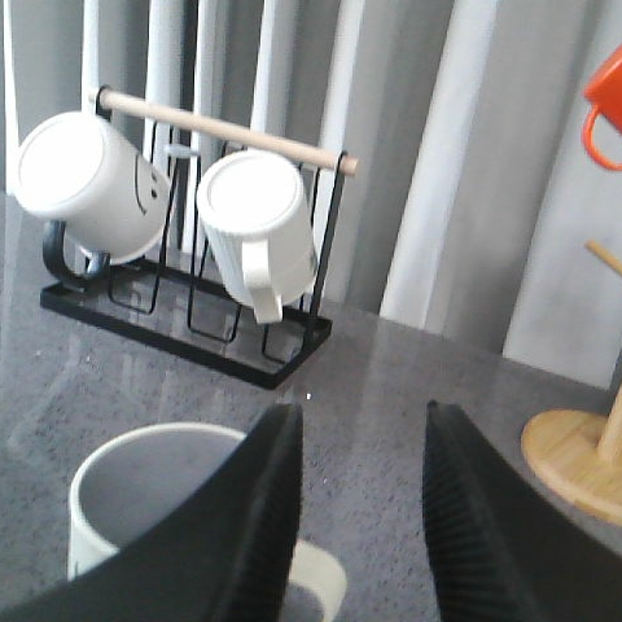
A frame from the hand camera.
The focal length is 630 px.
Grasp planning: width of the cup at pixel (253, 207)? 77mm
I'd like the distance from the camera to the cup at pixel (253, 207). 465mm
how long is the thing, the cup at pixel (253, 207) 121mm
